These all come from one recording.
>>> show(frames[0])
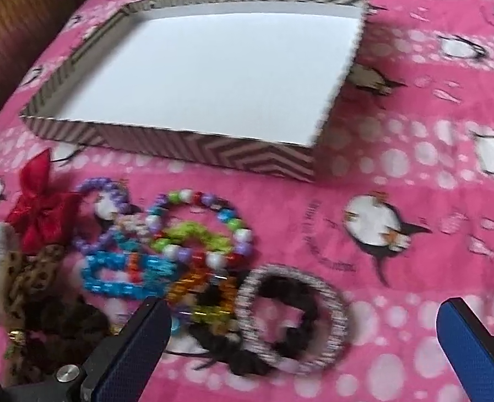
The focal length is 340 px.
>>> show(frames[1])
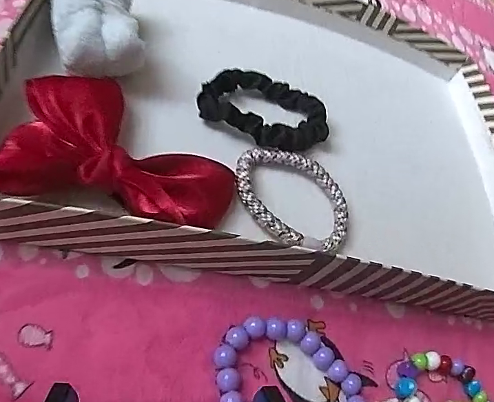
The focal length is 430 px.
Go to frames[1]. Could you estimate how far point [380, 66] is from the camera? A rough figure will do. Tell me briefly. 319 millimetres.
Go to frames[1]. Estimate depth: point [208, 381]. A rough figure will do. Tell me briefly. Estimated at 155 millimetres.
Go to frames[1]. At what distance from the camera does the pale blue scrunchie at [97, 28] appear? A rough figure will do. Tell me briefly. Estimated at 192 millimetres.
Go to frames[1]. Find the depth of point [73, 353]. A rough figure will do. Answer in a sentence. Point [73, 353] sits about 144 millimetres away.
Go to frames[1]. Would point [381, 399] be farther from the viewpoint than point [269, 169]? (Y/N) N
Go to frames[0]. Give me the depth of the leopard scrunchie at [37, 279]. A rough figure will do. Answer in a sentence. That's 196 millimetres.
